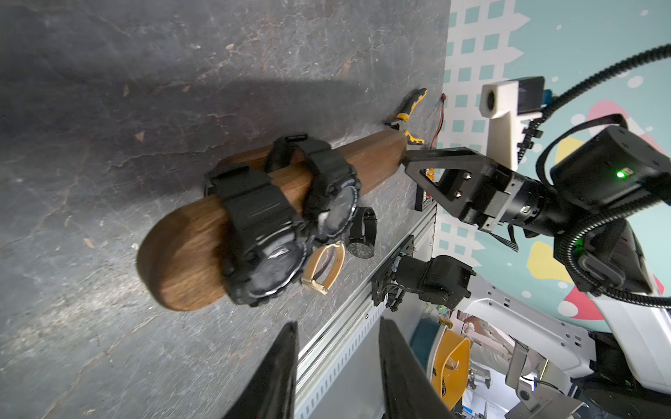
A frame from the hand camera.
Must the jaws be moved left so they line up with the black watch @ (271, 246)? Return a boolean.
true
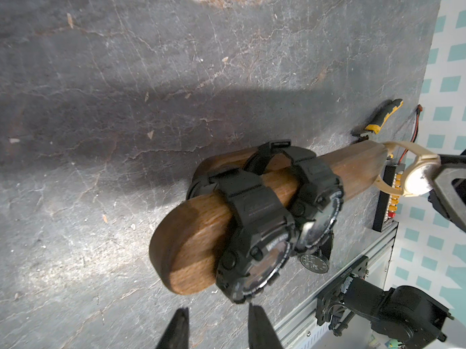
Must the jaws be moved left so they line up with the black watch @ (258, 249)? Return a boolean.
false
